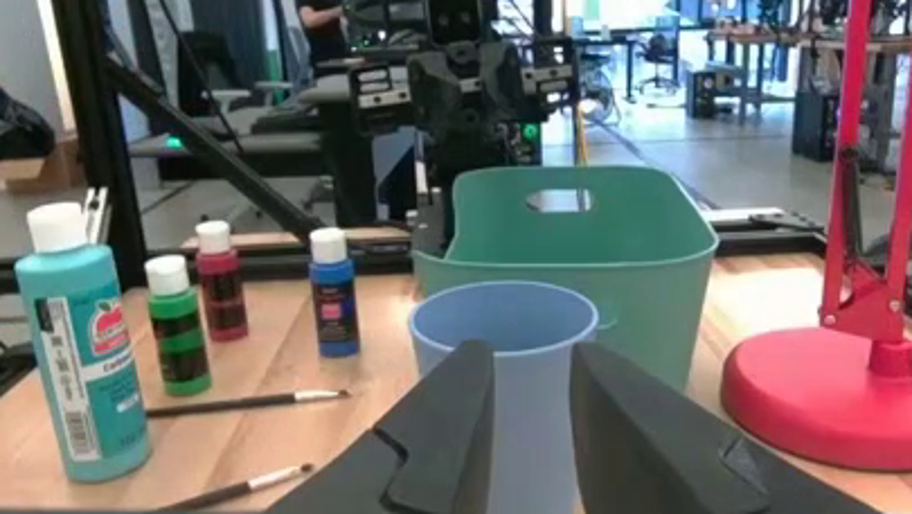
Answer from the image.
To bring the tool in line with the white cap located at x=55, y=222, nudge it left.
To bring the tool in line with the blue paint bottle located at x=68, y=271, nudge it left.
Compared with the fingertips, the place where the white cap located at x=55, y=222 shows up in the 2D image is higher.
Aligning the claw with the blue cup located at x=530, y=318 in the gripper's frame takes 1.6 centimeters to the right and 10.7 centimeters down.
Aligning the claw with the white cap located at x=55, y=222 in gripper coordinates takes 24.2 centimeters to the left and 7.2 centimeters down.
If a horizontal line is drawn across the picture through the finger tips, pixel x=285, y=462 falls below it.
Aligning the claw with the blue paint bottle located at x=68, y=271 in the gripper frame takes 23.4 centimeters to the left and 9.6 centimeters down.
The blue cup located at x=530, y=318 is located 25.9 centimeters from the end effector's fingertips.
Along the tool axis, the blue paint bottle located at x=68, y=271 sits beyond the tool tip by 27.0 centimeters.
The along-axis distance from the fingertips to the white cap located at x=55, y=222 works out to 28.1 centimeters.
